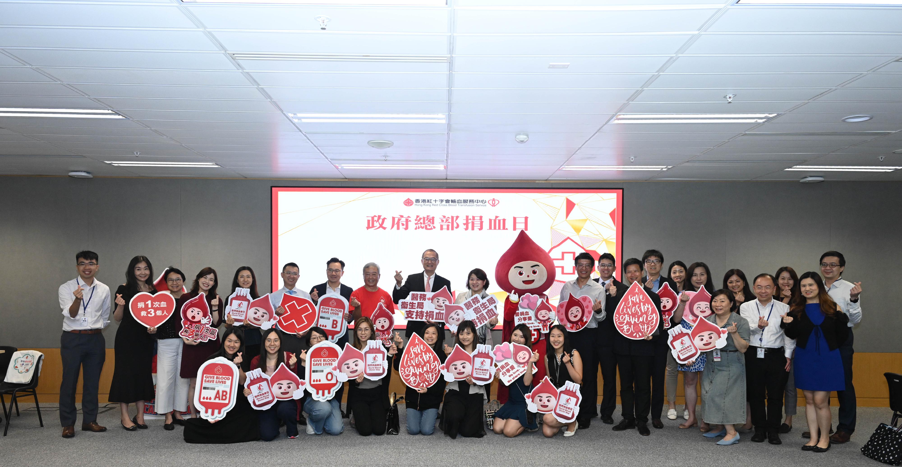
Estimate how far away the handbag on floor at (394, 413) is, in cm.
487.1
